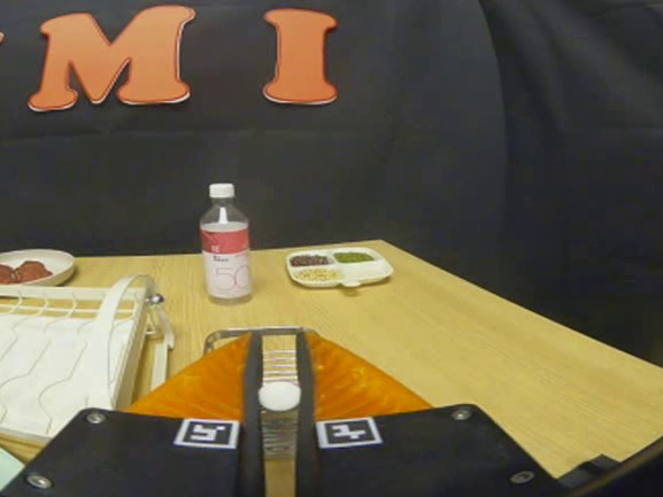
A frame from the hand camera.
What depth would a depth sensor at the camera report for the pale wood-grain table @ (499, 354)? Reply in plain English.
Maybe 32.8 cm.
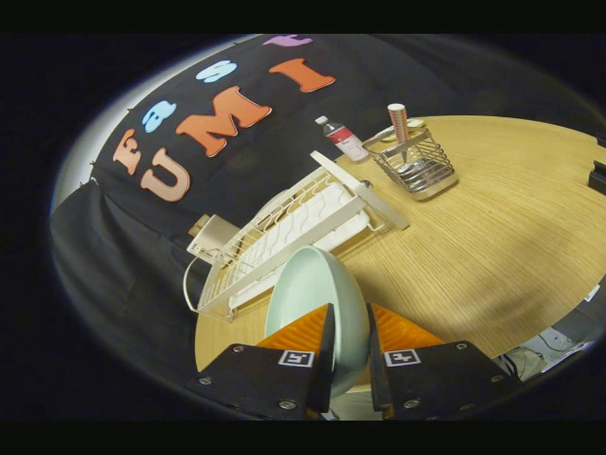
What depth would a depth sensor at the camera report for the spot at pixel (322, 100)? Reply in plain English.
Maybe 60.6 cm.
